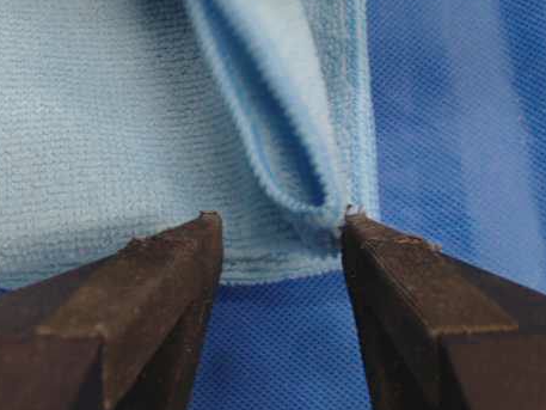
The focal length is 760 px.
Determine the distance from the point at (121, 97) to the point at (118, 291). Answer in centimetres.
Close to 8.9 centimetres.
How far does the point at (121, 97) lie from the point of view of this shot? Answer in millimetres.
About 187 millimetres.
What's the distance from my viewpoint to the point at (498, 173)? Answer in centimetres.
About 18.4 centimetres from the camera.
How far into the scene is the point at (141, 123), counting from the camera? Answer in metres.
About 0.185 metres from the camera.
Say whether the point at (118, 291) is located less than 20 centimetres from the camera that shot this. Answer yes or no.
yes
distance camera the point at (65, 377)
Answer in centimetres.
The point at (65, 377) sits about 8.0 centimetres away.
